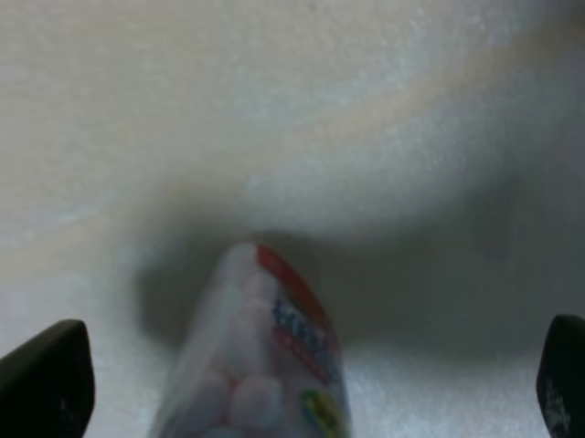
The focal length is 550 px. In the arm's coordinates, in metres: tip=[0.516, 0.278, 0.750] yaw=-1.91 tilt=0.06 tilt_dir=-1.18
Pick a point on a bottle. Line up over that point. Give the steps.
Bottle: pixel (260, 365)
Going straight down, the gripper lands at: (312, 357)
Error right in the picture ≈ -0.012 m
Error up in the picture ≈ 0.007 m
Picture right, in the arm's axes = (cos(yaw), sin(yaw)) = (cos(-1.91), sin(-1.91)) = (-0.333, -0.943)
Picture up, in the arm's axes = (-sin(yaw), cos(yaw)) = (0.943, -0.333)
Move = error right × picture right + error up × picture up = -0.012 × (-0.333, -0.943) + 0.007 × (0.943, -0.333) = (0.011, 0.009) m
Target = tip + move = (0.516, 0.278) + (0.011, 0.009) = (0.527, 0.287) m
Length of the move = √(0.011² + 0.009²) = 0.014 m
Lined up to begin with (within 0.02 m)? 0.014 < 0.02, so yes
